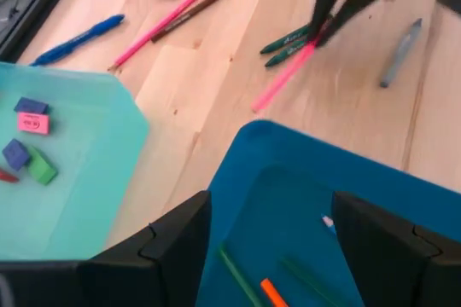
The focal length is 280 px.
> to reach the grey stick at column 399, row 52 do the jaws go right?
yes
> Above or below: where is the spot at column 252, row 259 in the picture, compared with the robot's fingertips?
below
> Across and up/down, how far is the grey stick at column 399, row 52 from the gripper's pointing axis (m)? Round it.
0.14 to the right and 0.06 up
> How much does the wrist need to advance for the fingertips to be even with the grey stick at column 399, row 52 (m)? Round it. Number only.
0.19
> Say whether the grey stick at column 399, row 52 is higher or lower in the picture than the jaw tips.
higher
